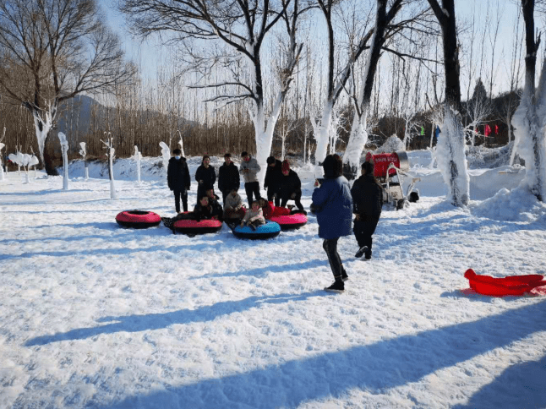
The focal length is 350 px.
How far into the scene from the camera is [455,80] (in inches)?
353

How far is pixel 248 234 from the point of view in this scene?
6.84 meters

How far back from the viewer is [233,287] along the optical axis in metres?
4.51

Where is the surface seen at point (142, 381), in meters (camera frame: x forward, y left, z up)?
(2.59, 0.97, -1.31)

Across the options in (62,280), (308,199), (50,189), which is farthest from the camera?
(50,189)

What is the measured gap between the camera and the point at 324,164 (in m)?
4.32

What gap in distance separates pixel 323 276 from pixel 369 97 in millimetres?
8783

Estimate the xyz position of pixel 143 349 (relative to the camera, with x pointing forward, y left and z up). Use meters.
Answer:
(3.02, 1.12, -1.25)

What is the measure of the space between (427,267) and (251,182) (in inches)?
194

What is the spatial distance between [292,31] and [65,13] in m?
17.1

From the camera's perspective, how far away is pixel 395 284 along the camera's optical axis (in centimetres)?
461

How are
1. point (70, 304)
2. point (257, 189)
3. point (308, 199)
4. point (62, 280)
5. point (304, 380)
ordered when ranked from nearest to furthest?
1. point (304, 380)
2. point (70, 304)
3. point (62, 280)
4. point (257, 189)
5. point (308, 199)

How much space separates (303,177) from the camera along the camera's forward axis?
18.2 m

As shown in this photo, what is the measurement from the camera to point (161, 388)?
8.22 feet

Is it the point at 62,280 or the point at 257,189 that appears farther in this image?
the point at 257,189

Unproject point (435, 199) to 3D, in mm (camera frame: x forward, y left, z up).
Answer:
(12186, -5620, 193)

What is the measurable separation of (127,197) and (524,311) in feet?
40.8

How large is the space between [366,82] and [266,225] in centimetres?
724

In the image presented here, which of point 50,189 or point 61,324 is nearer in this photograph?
point 61,324

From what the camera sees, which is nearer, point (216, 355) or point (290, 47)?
point (216, 355)

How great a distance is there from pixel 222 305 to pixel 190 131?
28638 mm

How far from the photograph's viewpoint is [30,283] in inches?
178

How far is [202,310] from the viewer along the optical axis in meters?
3.82
